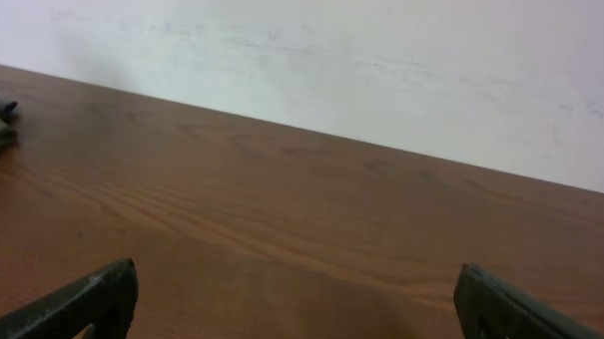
The surface at (439, 238) is how far from the surface at (420, 103)?
That's roughly 0.263 m.
In terms of depth, which comes first from the camera: the surface at (493, 157) or the surface at (103, 170)?
I'd say the surface at (103, 170).
how far is the surface at (130, 185) from the surface at (7, 275) in real life
The distance is about 0.154 m.
Need depth of the surface at (7, 275) from the camera.
Roughly 0.271 m.
Can you measure the surface at (493, 157) to the surface at (302, 80)?
0.368 m
Quick one: depth of the surface at (302, 80)?
It's roughly 0.592 m from the lens.
